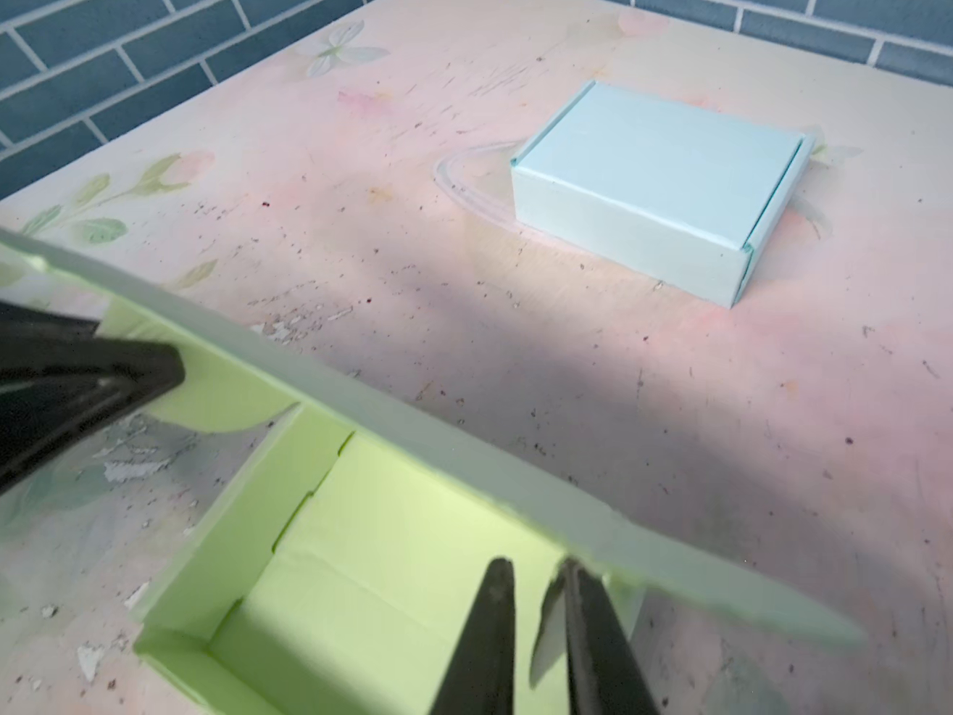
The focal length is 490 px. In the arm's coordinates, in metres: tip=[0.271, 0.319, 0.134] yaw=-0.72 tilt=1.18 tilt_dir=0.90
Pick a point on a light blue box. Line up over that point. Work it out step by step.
Light blue box: pixel (658, 181)
Spot straight below the gripper: (569, 666)
Offset right in the picture ≈ 0.067 m
Offset up in the picture ≈ 0.209 m
Picture right, in the arm's axes = (cos(yaw), sin(yaw)) = (cos(-0.72), sin(-0.72)) = (0.752, -0.659)
Picture up, in the arm's axes = (-sin(yaw), cos(yaw)) = (0.659, 0.752)
Move = offset right × picture right + offset up × picture up = 0.067 × (0.752, -0.659) + 0.209 × (0.659, 0.752) = (0.188, 0.113) m
Target = tip + move = (0.271, 0.319) + (0.188, 0.113) = (0.459, 0.432) m
Distance to move = √(0.188² + 0.113²) = 0.219 m
Lined up before the move (within 0.02 m)? 0.219 ≥ 0.02, so no
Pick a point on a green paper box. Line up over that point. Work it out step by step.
Green paper box: pixel (305, 610)
Spot straight below the gripper: (569, 666)
Offset right in the picture ≈ -0.110 m
Offset up in the picture ≈ 0.021 m
Picture right, in the arm's axes = (cos(yaw), sin(yaw)) = (cos(-0.72), sin(-0.72)) = (0.752, -0.659)
Picture up, in the arm's axes = (-sin(yaw), cos(yaw)) = (0.659, 0.752)
Move = offset right × picture right + offset up × picture up = -0.110 × (0.752, -0.659) + 0.021 × (0.659, 0.752) = (-0.069, 0.088) m
Target = tip + move = (0.271, 0.319) + (-0.069, 0.088) = (0.202, 0.407) m
Distance to move = √((-0.069)² + 0.088²) = 0.112 m
Lined up before the move (within 0.02 m)? 0.112 ≥ 0.02, so no
